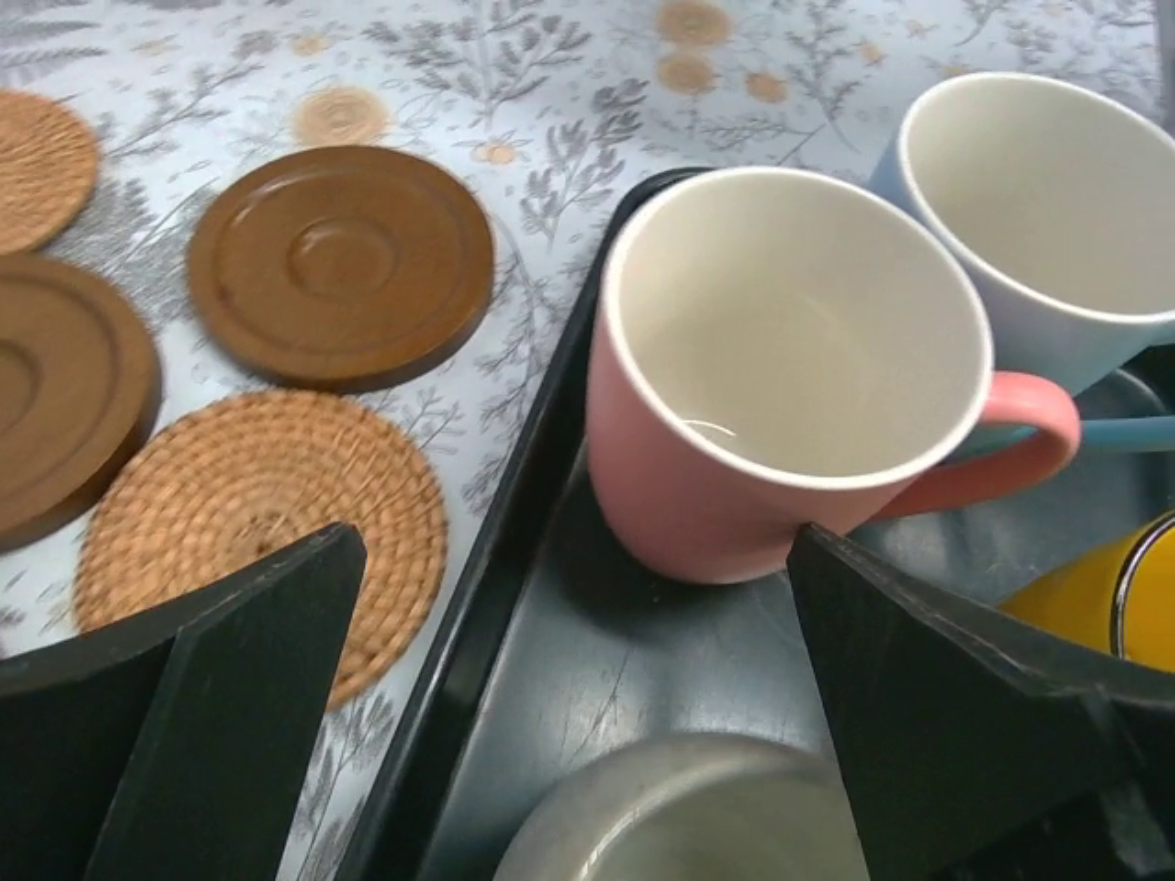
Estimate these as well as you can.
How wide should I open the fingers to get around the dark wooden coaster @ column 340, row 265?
10.7 centimeters
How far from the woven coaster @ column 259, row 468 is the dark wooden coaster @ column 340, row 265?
8.3 centimeters
